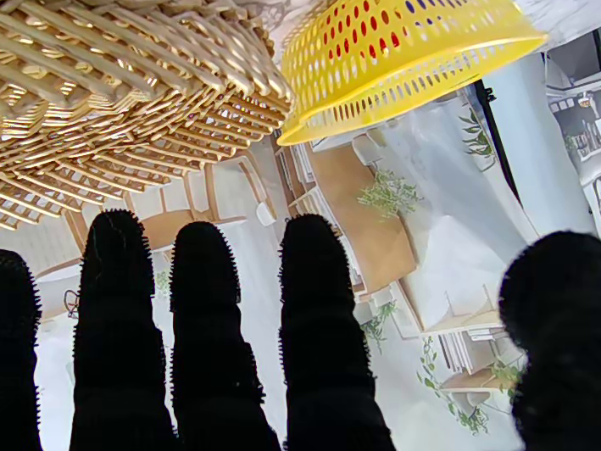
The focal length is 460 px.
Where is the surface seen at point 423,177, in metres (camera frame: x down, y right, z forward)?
(-0.114, 0.284, 1.162)

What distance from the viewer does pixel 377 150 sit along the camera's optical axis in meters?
1.13

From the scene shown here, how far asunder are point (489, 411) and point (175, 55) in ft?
3.97

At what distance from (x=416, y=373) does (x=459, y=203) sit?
1.349ft

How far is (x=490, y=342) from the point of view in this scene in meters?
1.21

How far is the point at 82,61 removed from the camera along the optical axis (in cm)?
13.4

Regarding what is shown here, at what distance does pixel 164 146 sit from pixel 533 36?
0.25m

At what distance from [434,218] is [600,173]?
1.34m

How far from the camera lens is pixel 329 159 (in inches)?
43.95

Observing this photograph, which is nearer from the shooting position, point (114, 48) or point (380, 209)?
point (114, 48)

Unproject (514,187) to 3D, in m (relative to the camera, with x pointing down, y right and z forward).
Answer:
(-0.097, 0.532, 1.275)

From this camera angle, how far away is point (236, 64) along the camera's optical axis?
18.0cm

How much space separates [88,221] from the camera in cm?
67.5

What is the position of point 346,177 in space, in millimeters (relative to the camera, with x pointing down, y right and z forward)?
(-114, 103, 1134)

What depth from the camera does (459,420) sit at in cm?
109.8

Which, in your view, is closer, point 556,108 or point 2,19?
point 2,19

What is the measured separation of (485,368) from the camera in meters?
1.17

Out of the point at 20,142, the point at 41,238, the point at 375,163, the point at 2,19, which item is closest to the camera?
the point at 2,19

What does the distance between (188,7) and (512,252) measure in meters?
1.21

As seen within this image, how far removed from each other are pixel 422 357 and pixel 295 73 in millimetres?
899

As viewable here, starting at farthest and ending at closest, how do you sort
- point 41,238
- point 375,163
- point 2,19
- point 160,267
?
point 375,163, point 160,267, point 41,238, point 2,19

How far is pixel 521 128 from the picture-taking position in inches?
67.42

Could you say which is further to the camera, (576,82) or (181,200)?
(576,82)
